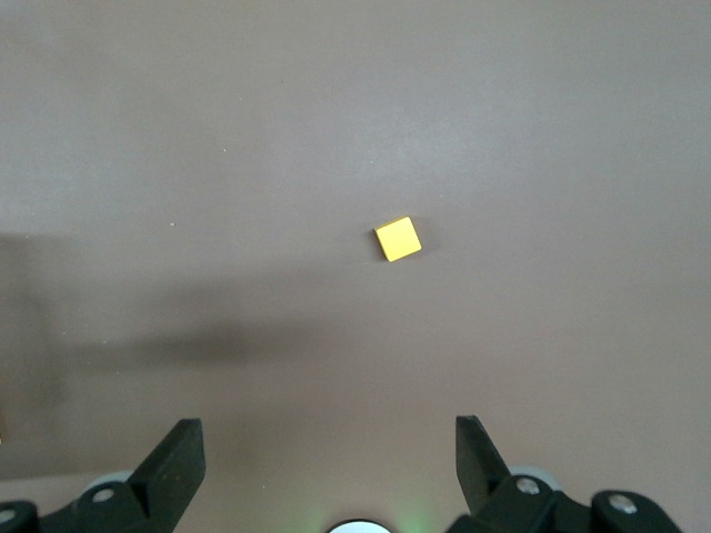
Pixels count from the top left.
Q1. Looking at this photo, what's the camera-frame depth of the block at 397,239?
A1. The depth is 61.7 centimetres.

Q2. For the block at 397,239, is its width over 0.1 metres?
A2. Nope.

